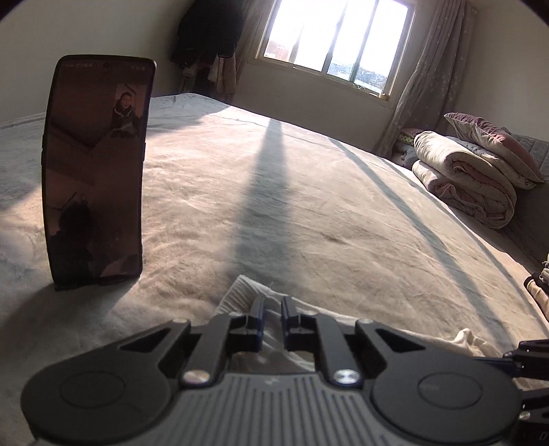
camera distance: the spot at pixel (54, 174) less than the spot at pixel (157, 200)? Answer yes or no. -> yes
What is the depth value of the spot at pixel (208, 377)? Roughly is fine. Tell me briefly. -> 6 centimeters.
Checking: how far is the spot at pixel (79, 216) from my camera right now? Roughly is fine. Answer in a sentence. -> The camera is 14 centimeters from the spot at pixel (79, 216).
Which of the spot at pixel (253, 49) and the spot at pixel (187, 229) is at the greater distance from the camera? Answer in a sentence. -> The spot at pixel (253, 49) is the more distant one.
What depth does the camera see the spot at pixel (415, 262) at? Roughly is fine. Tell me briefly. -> Roughly 33 centimeters.
